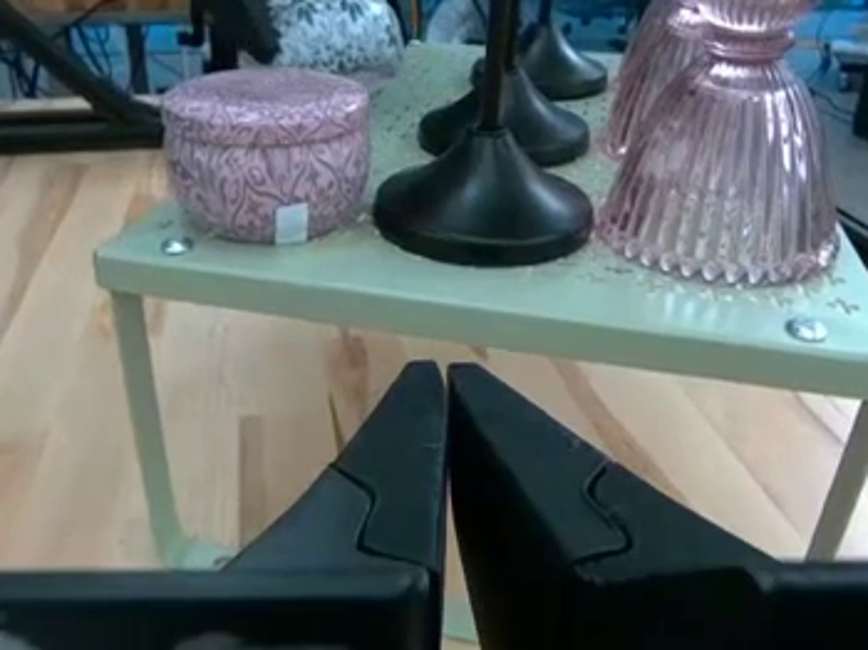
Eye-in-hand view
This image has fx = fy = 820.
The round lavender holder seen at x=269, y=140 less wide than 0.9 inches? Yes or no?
No
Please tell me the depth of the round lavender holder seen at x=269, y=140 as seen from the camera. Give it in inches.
~8.7 inches
